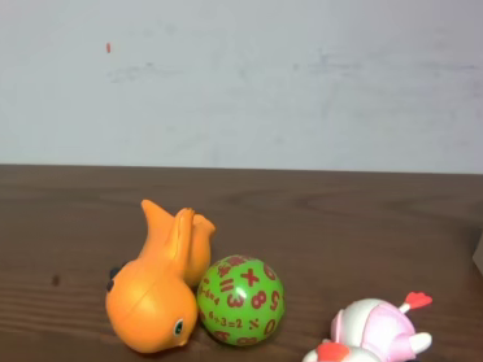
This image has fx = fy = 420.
Which of the image's two halves, right or left, should you print if you want the orange toy out of the print? Answer: right
Is the orange toy's pixel x-coordinate less than half the image width? Answer: yes
